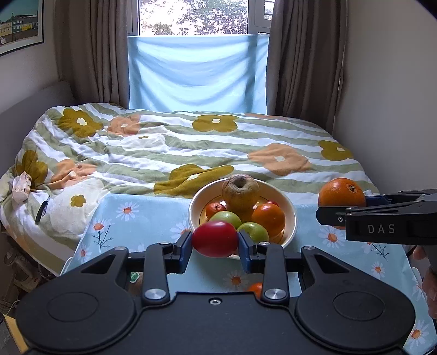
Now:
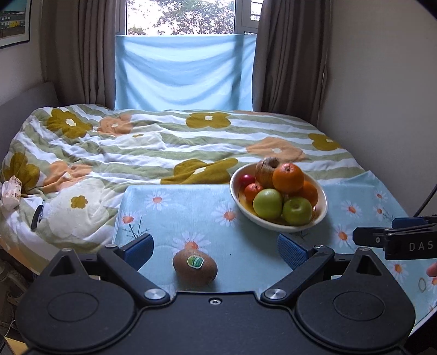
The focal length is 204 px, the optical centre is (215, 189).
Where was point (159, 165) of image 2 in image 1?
[157, 168]
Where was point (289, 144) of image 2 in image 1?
[295, 152]
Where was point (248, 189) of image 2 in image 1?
[209, 208]
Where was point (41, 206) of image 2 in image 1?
[46, 202]
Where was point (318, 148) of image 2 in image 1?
[326, 157]
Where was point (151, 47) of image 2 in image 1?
[164, 48]
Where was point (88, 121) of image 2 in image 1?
[100, 121]
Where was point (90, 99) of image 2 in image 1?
[104, 98]
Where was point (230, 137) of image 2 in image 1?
[234, 142]
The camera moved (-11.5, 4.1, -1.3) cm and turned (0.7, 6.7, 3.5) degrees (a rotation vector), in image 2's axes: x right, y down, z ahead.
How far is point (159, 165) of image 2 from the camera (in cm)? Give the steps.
In image 1: (157, 168)
Lens distortion: small
With the camera's turn undone = (157, 168) rotated by (-0.7, -6.7, -3.5) degrees = (129, 174)
Parallax in x = 129 − 159 = -30 px
Pixels from centre = 129 − 215 = -86 px
Depth = (focal length × move right − pixels from centre × move ahead) ÷ parallax = (204 × (-11.5) − (-86) × (-1.3)) ÷ (-30) = (-2346 − 111.8) ÷ (-30) = -2457.8 ÷ (-30) = 81.9 cm
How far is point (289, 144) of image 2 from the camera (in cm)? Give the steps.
In image 1: (295, 152)
Lens distortion: too large to triangulate
Depth ≈ 96.9 cm
